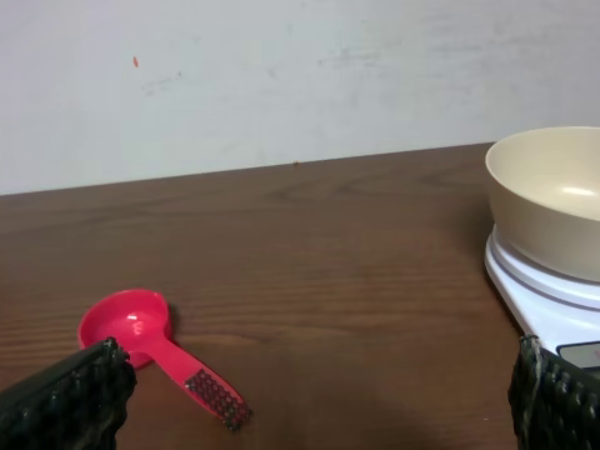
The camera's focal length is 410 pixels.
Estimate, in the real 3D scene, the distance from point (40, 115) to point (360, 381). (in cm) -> About 56.6 cm.
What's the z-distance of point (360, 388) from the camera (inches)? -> 10.7 in or so.
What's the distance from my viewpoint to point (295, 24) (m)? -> I'd say 0.519 m.
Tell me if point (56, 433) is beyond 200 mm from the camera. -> No
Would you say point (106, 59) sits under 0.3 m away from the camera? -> No
